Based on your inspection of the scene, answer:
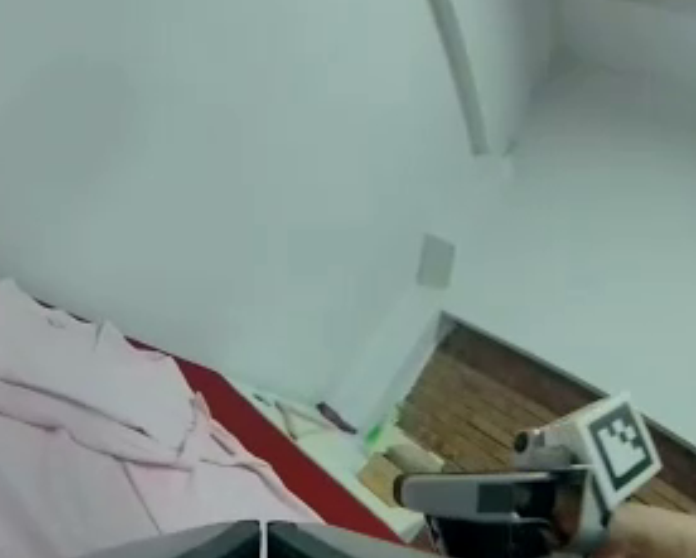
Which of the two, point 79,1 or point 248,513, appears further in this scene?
point 79,1

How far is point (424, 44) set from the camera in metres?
1.219

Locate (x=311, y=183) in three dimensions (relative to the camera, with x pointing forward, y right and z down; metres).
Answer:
(1.030, -0.093, -0.259)

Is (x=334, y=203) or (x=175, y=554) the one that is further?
(x=334, y=203)

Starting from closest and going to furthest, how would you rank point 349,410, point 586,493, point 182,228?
point 586,493 → point 182,228 → point 349,410

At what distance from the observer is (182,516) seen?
0.280 metres

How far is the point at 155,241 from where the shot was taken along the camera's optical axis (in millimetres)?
717

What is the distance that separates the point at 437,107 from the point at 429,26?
0.947 feet

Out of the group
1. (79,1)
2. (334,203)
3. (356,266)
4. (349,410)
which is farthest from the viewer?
(349,410)

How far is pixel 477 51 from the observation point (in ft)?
4.514

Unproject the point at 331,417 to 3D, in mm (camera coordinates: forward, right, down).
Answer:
(1402, -50, 528)

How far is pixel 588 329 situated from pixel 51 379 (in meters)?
1.690

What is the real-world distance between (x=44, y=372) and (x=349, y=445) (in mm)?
974

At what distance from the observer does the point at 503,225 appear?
5.746 ft

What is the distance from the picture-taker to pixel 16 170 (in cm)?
46.6

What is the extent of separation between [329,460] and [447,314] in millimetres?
1020

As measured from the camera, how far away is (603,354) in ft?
4.503

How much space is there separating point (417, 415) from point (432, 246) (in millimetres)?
745

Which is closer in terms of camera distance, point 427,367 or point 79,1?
point 79,1

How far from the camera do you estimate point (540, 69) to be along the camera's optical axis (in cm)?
194.4

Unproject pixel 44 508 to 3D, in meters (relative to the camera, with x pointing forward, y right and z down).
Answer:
(0.173, -0.199, 0.153)

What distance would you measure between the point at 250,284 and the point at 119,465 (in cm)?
70.9

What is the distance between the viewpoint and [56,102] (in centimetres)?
48.9
